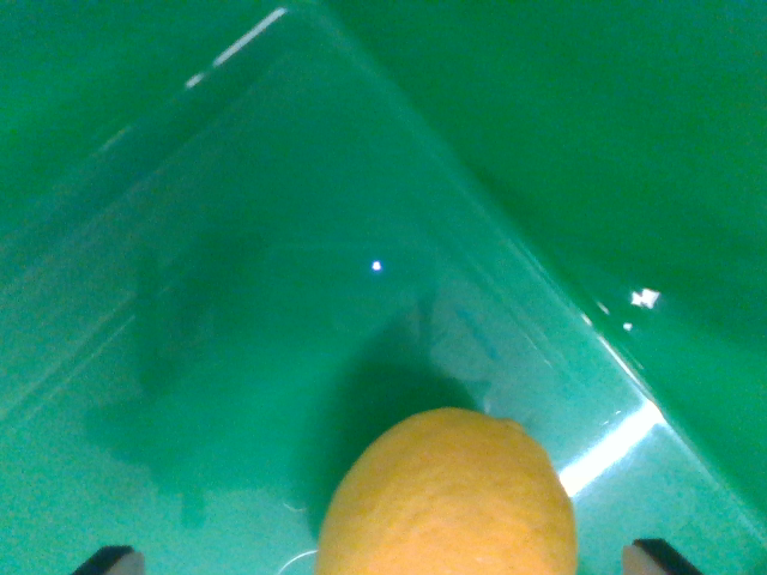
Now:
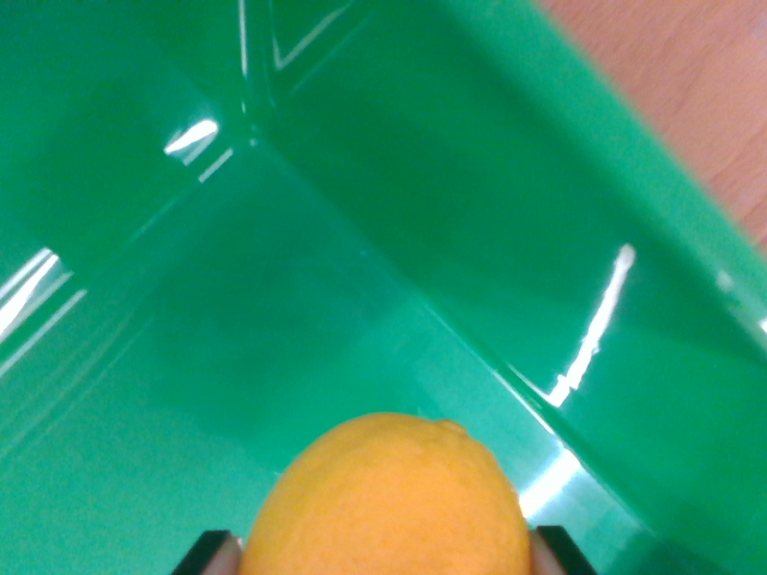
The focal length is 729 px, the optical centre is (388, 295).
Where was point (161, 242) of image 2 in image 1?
[180, 129]
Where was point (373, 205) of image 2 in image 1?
[468, 87]
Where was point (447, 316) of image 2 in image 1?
[545, 256]
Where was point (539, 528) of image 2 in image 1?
on the gripper
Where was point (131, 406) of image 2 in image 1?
[128, 342]
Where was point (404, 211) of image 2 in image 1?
[519, 87]
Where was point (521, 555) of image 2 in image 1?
moved
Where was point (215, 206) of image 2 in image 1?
[253, 87]
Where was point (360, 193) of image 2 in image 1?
[451, 70]
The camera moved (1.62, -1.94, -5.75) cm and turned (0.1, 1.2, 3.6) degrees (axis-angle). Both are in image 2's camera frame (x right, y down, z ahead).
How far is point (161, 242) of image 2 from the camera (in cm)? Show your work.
Same point in image 1: (180, 129)
Lens distortion: small
With the camera's turn undone = (180, 129) rotated by (-0.1, -1.2, -3.6) degrees = (153, 143)
Disparity in y = 143 - 242 = -99 px
Pixels from centre = 143 - 295 = -152 px
Depth = (focal length × move down - pixels from centre × move ahead) / disparity = (729 × (-1.94) - (-152) × (-5.75)) / (-99) = (-1414.26 - 874) / (-99) = -2288.26 / (-99) = 23.1 cm
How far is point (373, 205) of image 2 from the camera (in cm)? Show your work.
Same point in image 1: (468, 87)
Lens distortion: small
With the camera's turn undone = (468, 87) rotated by (-0.1, -1.2, -3.6) degrees = (439, 85)
Disparity in y = 85 - 205 = -120 px
Pixels from centre = 85 - 295 = -210 px
Depth = (focal length × move down - pixels from centre × move ahead) / disparity = (729 × (-1.94) - (-210) × (-5.75)) / (-120) = (-1414.26 - 1207.5) / (-120) = -2621.76 / (-120) = 21.8 cm
